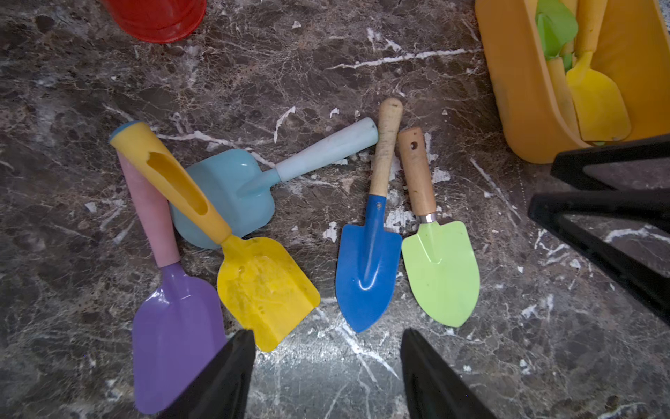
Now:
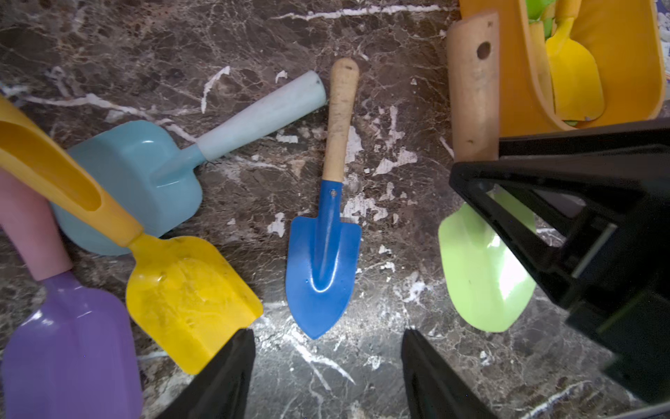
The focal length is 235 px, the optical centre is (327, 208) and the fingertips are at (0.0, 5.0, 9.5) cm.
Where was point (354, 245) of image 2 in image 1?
[394, 252]
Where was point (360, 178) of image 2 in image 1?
[400, 194]
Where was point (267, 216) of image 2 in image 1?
[323, 224]
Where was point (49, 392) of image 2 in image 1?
[162, 356]
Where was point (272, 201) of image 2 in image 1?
[327, 212]
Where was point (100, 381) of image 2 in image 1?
[198, 350]
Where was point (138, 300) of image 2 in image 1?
[225, 288]
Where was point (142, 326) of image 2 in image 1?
[228, 309]
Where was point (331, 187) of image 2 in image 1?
[377, 201]
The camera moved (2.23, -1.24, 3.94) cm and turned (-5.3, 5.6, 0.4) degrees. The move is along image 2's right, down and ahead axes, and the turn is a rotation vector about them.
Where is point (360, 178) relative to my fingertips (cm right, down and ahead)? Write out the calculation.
Same point in image 1: (400, 194)
Lens distortion: small
With the camera's turn undone = (400, 194) rotated by (5.3, -5.6, -0.4) degrees = (376, 172)
Shift in x = 376 - 360 = 16 px
Pixels from centre = 376 - 327 = 49 px
Depth = (focal length × move right - pixels from centre × move ahead) / shift = (235 × 2.23 - 49 × 3.94) / 16 = (524.05 - 193.06) / 16 = 330.99 / 16 = 20.7 cm
Right of the camera = (x - centre x) × depth / focal length = (360 - 327) × 20.7 / 235 = 2.9 cm
Down from the camera = (y - centre y) × depth / focal length = (178 - 208) × 20.7 / 235 = -2.6 cm
Offset = (right, down, depth) - fingertips = (2.9, -2.6, 20.7) - (0.0, 5.0, 9.5) = (2.9, -7.6, 11.2) cm
Between the fingers? no
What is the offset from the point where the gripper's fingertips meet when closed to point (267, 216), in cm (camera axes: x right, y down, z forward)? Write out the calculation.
Same point in image 1: (323, 224)
Lens distortion: small
With the camera's turn undone = (323, 224) rotated by (5.3, -5.6, -0.4) degrees = (300, 202)
Shift in x = 300 - 267 = 33 px
Pixels from centre = 300 - 327 = -27 px
Depth = (focal length × move right - pixels from centre × move ahead) / shift = (235 × 2.23 - (-27) × 3.94) / 33 = (524.05 - (-106.38)) / 33 = 630.43 / 33 = 19.1 cm
Right of the camera = (x - centre x) × depth / focal length = (267 - 327) × 19.1 / 235 = -4.9 cm
Down from the camera = (y - centre y) × depth / focal length = (216 - 208) × 19.1 / 235 = 0.7 cm
Offset = (right, down, depth) - fingertips = (-4.9, 0.7, 19.1) - (0.0, 5.0, 9.5) = (-4.9, -4.3, 9.6) cm
Between the fingers? no
